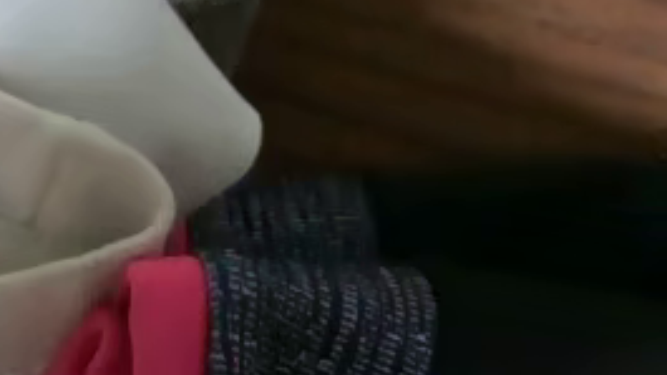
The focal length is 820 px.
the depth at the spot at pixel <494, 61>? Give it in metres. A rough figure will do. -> 0.20 m
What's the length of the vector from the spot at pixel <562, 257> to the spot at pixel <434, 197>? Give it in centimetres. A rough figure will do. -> 3 cm
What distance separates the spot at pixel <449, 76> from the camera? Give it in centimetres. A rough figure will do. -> 20 cm
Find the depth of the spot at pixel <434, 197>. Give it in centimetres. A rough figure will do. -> 19 cm
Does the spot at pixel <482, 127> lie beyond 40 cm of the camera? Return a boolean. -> false
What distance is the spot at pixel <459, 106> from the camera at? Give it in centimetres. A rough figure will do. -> 20 cm
